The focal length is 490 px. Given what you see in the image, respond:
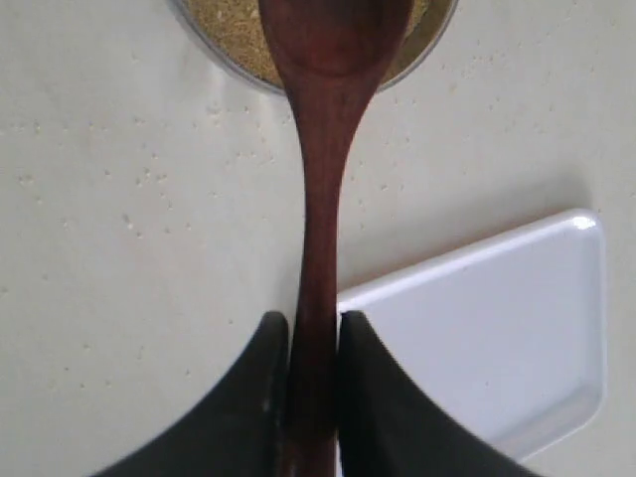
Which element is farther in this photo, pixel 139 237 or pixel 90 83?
pixel 139 237

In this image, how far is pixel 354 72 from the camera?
112 millimetres

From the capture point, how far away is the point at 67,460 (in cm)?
26.3

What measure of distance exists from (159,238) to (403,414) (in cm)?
20.5

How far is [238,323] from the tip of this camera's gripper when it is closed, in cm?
17.4

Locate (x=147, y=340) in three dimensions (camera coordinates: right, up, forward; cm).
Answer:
(-9.1, -6.6, 26.7)

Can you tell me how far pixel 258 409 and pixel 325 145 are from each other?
0.189 feet

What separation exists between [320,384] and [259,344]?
1.5 cm

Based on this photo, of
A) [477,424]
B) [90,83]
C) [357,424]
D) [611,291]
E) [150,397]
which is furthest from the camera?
[611,291]

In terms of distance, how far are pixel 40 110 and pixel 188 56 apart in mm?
72

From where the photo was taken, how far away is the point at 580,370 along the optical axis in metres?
0.419

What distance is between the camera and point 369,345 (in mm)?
101

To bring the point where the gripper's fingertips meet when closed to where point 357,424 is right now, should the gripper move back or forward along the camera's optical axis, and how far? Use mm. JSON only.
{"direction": "back", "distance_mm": 33}

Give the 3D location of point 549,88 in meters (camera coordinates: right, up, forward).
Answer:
(0.162, 0.090, 0.343)

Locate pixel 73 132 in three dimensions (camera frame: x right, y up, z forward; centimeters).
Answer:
(-11.3, 4.0, 23.1)

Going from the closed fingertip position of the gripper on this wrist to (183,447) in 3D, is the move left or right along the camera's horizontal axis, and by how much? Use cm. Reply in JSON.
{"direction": "left", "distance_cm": 1.7}

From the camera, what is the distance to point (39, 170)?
9.02 inches

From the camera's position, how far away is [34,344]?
0.245 metres

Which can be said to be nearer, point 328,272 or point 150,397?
point 328,272

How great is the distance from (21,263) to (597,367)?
1.428 ft

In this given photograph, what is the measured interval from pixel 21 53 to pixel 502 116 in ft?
0.917

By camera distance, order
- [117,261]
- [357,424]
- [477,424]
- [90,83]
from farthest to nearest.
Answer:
[477,424], [117,261], [90,83], [357,424]

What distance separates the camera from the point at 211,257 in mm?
271

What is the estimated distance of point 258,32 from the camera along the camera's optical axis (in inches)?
8.39

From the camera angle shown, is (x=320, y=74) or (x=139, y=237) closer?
(x=320, y=74)

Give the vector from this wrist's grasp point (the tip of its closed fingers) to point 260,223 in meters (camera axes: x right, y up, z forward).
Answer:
(-0.031, 0.029, 0.158)

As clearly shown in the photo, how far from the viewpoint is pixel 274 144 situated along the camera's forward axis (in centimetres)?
27.2
